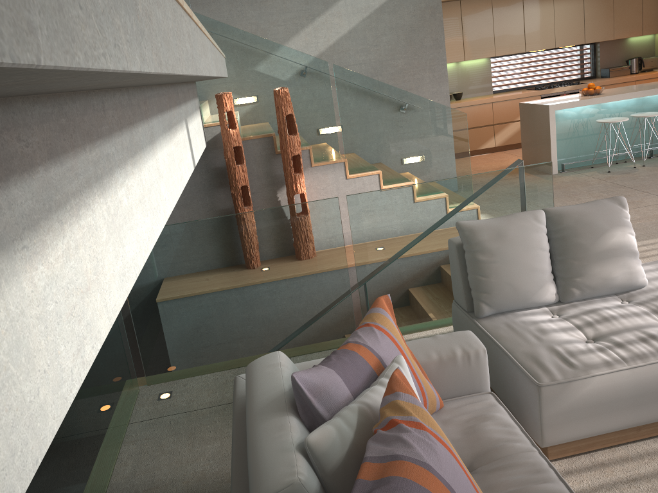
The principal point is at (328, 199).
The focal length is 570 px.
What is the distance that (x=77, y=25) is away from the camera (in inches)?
17.7

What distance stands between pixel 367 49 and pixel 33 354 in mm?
6156

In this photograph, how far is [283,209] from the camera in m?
3.39

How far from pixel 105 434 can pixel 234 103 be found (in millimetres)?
3272

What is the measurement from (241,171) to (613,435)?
11.8 ft

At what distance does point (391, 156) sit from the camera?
5.61 meters

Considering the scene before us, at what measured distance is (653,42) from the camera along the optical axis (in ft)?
32.9

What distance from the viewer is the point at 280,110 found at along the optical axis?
510 centimetres

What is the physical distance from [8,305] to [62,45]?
2.07 ft

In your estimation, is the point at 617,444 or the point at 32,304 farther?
the point at 617,444

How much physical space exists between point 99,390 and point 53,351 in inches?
76.3

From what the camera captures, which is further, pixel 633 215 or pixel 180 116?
pixel 633 215

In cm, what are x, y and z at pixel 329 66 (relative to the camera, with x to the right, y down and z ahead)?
(1, -155, 665)

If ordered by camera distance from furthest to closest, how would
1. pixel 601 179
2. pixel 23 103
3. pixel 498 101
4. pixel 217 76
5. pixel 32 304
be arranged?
pixel 498 101 → pixel 601 179 → pixel 217 76 → pixel 23 103 → pixel 32 304

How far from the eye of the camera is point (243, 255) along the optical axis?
3410 millimetres

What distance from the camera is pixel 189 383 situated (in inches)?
136

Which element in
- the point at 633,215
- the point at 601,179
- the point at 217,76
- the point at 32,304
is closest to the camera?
the point at 32,304

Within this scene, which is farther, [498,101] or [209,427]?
[498,101]

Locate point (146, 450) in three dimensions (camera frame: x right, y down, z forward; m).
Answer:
(-0.92, 1.27, 2.87)

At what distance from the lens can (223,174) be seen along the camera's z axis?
17.5ft

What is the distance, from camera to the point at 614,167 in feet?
23.9

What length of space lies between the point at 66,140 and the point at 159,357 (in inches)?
97.5

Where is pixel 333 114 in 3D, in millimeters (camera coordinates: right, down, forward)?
(46, -809, 5444)
